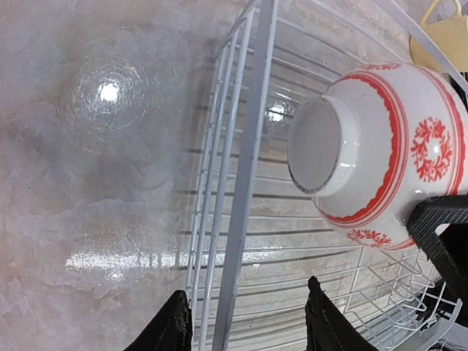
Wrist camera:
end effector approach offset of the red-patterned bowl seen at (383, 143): 0.033 metres
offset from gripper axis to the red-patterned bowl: 0.056 metres right, 0.050 metres up
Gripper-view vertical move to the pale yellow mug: Up
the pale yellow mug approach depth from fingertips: 0.239 metres
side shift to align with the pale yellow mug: 0.277 metres right
